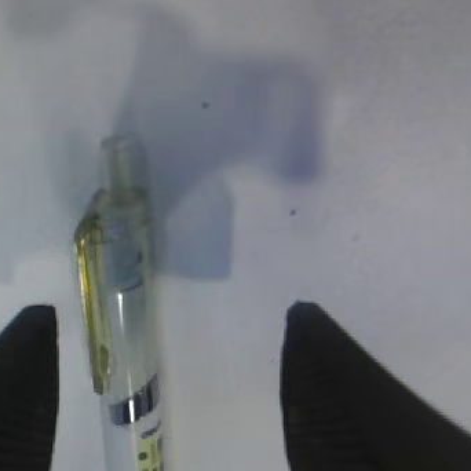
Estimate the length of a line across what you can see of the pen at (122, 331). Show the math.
Physical size: about 1.5 cm
Endpoints: (85, 334), (156, 330)
Size in pixels = sqrt((156 - 85)^2 + (334 - 330)^2) = 71 px
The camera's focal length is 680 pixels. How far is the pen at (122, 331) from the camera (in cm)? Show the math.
Depth = focal length * physical size / size in pixels = 680 * 1.5 / 71 = 14.4 cm
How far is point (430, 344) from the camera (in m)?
0.151
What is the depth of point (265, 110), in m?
0.133
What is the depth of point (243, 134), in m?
0.134
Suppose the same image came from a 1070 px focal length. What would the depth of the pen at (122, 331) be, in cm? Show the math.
Depth = focal length * physical size / size in pixels = 1070 * 1.5 / 71 = 22.6 cm
